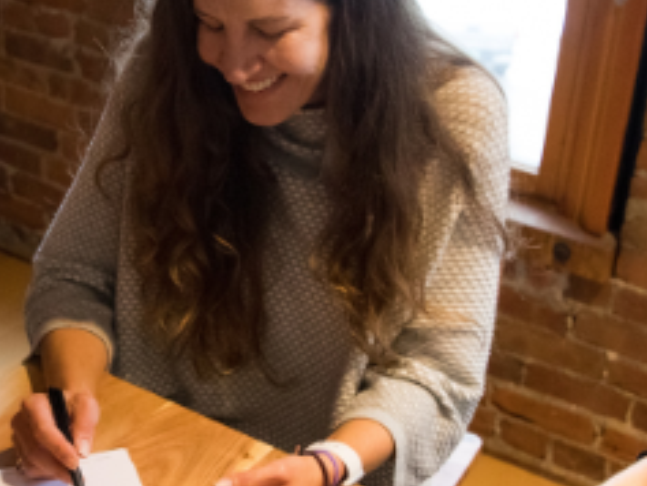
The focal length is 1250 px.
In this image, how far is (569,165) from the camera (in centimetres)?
249

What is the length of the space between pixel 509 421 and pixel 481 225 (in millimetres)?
1171

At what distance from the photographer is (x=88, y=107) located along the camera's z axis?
3.08 metres

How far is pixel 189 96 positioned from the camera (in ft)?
5.20

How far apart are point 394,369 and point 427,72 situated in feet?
1.27

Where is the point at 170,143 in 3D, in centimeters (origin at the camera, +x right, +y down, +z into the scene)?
(-20, -13, 160)

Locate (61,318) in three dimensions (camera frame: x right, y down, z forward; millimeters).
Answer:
(-340, 98, 1624)

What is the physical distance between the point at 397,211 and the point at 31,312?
508mm

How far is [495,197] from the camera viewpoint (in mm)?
1635

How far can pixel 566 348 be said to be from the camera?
2.57 m

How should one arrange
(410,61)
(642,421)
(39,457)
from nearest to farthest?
1. (39,457)
2. (410,61)
3. (642,421)

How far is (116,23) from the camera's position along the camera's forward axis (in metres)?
2.95

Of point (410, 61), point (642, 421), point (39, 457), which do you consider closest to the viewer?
point (39, 457)

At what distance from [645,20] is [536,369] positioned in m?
0.77

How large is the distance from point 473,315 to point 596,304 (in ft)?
3.11

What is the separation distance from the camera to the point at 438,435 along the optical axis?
159 centimetres

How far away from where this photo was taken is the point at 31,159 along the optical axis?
3251 millimetres

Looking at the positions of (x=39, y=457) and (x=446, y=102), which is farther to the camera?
(x=446, y=102)

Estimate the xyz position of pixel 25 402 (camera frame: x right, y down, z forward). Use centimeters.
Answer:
(-33, 18, 140)

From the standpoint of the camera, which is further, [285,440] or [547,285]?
[547,285]

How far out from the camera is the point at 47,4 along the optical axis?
3.06 m

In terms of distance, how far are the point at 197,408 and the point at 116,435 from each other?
317 millimetres

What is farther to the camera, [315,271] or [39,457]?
[315,271]
